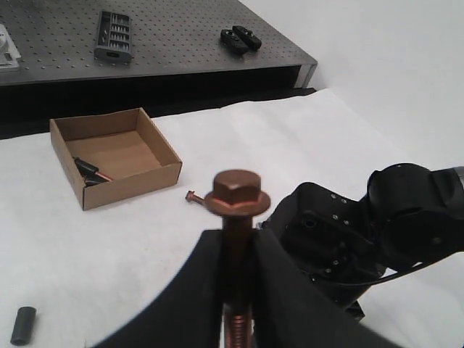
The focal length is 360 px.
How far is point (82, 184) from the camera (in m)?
0.474
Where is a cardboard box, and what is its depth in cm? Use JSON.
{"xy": [121, 143], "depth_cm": 62.0}
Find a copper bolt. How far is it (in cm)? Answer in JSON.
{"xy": [237, 199], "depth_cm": 10.0}
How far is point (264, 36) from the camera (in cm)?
104.6
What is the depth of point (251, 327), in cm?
12.2
